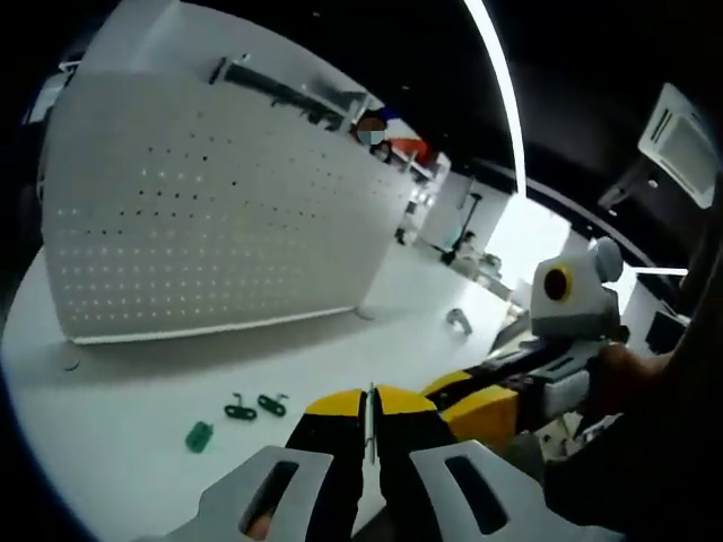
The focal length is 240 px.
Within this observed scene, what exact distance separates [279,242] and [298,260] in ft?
0.20

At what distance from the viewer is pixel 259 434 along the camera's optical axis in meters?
0.24

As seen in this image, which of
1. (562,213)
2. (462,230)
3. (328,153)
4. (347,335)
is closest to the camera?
(328,153)

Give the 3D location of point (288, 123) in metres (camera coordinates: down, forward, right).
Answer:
(-0.214, 0.275, -0.107)

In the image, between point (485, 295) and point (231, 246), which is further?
point (485, 295)

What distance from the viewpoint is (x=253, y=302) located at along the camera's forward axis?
0.40m

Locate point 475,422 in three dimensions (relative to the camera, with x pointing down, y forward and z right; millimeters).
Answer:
(69, 89, 52)

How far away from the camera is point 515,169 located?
12.376 ft

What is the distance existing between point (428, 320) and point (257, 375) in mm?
606

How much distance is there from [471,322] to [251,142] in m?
1.00

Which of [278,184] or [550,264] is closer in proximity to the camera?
[550,264]

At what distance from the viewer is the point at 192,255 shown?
0.900ft

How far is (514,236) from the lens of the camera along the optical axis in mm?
4617

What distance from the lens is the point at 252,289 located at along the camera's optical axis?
38.5 centimetres

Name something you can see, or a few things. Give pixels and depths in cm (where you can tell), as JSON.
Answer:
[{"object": "white table", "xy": [136, 463]}, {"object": "white pegboard mounting plate", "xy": [226, 203], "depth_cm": 27.8}, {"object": "small metal bracket", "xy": [458, 320], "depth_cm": 84.1}]

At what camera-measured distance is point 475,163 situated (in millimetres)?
4427

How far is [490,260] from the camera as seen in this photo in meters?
3.60

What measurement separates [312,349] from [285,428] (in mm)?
188
